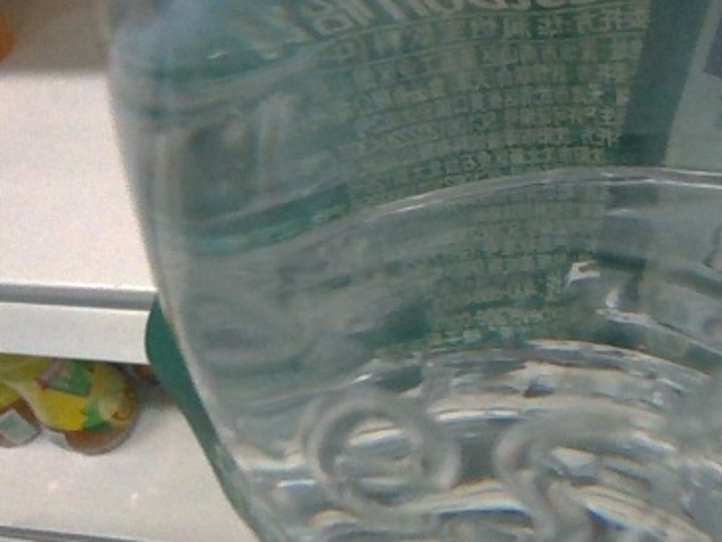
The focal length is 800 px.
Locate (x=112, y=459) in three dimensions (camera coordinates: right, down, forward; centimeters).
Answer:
(-18.3, 14.1, 62.4)

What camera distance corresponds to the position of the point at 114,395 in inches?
23.87

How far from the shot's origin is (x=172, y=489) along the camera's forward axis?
0.598 meters

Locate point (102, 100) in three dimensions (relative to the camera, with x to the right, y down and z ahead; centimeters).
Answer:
(-12.8, -8.5, 41.7)

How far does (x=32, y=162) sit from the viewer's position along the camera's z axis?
39.7cm

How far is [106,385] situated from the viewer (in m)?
0.598

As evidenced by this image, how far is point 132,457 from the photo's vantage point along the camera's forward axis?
620mm

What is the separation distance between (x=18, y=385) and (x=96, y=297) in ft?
0.860

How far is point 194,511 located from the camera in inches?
22.98

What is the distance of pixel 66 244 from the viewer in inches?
13.88

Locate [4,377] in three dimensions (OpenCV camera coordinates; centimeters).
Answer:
(-22.8, 6.9, 54.9)

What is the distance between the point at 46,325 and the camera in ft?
1.131

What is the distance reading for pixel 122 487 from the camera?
23.96 inches
